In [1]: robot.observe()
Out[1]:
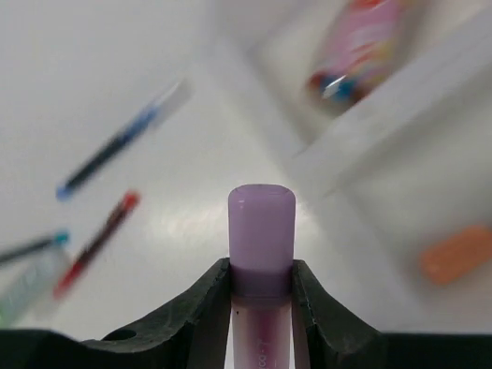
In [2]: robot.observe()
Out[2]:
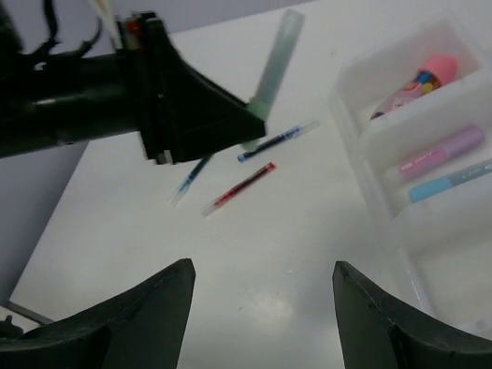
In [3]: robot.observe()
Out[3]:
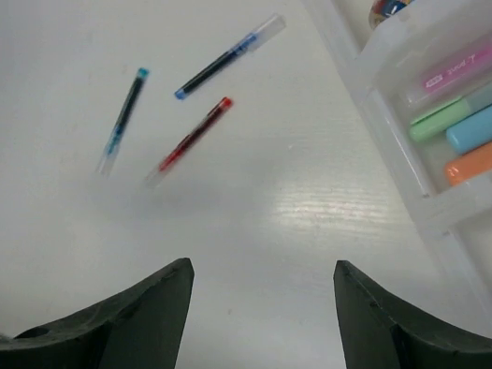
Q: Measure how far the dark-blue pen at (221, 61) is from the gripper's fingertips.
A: Estimated at 31.3 cm.
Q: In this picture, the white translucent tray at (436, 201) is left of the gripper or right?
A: Going by the photo, right.
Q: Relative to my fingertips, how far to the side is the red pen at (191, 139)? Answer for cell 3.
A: Looks like 8.9 cm left.
